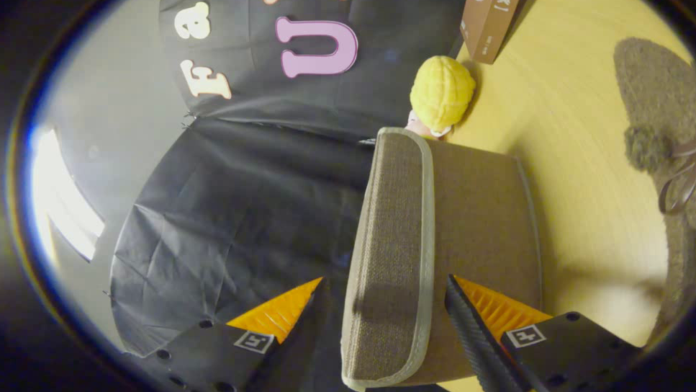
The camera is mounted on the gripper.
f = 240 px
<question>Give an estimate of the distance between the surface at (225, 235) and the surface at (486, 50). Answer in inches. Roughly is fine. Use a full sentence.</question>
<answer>From the surface at (225, 235) to the surface at (486, 50) it is 41 inches.</answer>
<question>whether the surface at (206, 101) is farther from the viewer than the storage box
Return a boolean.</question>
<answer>True</answer>
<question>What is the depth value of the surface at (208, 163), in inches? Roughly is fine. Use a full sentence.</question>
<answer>As far as I can tell, the surface at (208, 163) is 41 inches from the camera.</answer>
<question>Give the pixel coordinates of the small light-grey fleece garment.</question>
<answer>I can't answer that: there isn't a small light-grey fleece garment in the photo.</answer>
